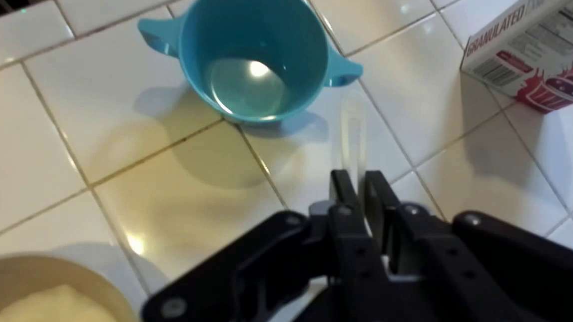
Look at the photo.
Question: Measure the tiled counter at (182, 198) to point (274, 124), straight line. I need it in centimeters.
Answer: 9.1 cm

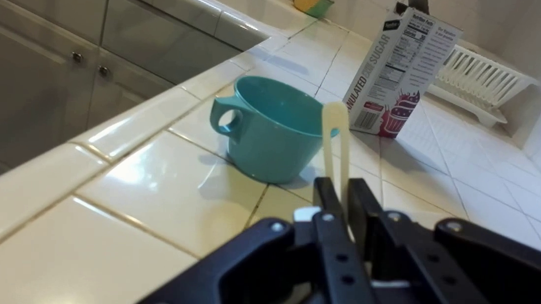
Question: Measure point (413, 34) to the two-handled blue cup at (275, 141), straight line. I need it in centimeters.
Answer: 27.2 cm

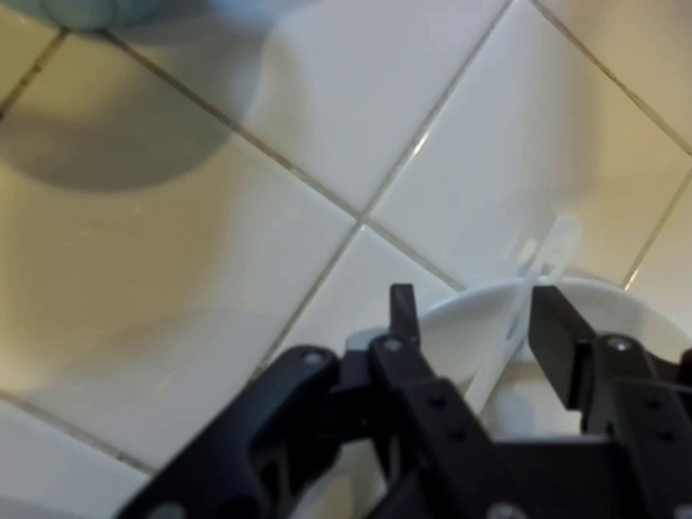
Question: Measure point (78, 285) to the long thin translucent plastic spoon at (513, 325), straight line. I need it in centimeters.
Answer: 15.5 cm

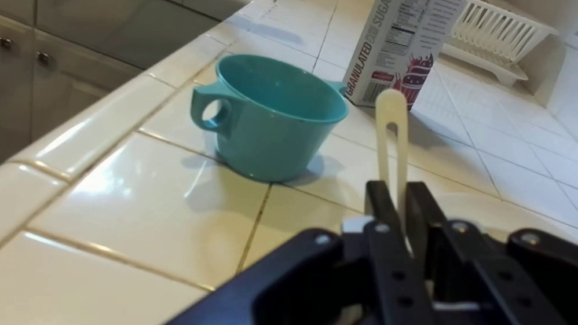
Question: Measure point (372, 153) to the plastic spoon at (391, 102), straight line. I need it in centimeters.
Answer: 20.4 cm

